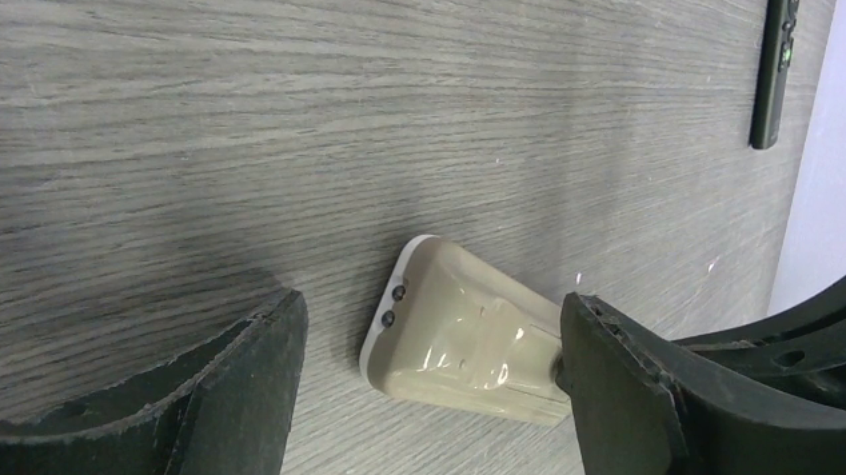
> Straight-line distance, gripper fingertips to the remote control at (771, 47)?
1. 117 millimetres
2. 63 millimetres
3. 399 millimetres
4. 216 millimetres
3
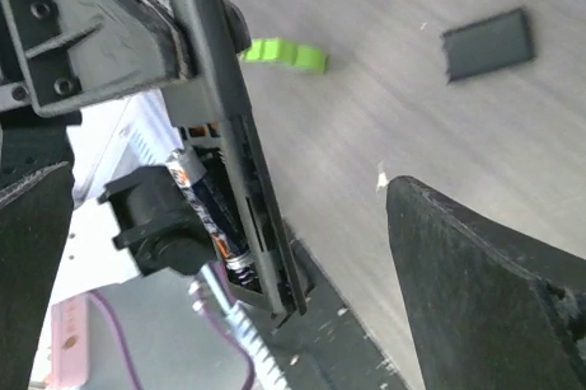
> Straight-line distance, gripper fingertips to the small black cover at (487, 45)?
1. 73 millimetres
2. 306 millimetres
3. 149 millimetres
2
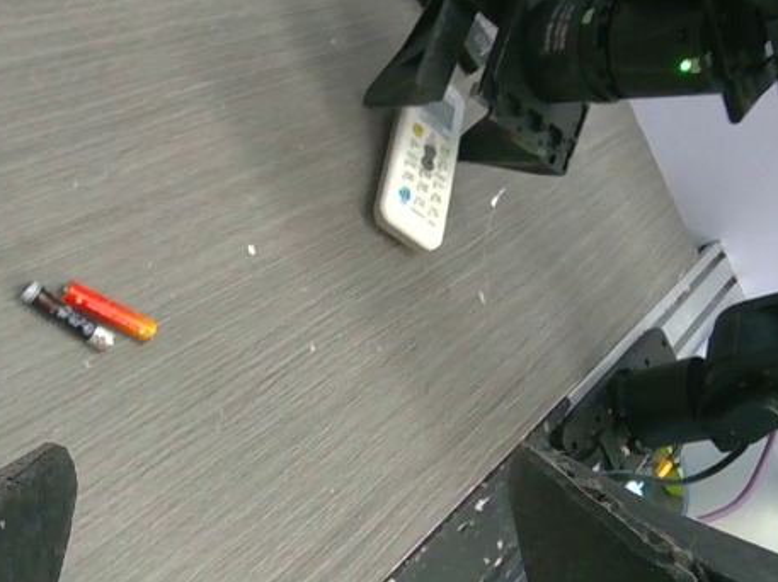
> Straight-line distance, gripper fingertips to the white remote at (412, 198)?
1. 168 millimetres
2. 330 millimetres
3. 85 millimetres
2
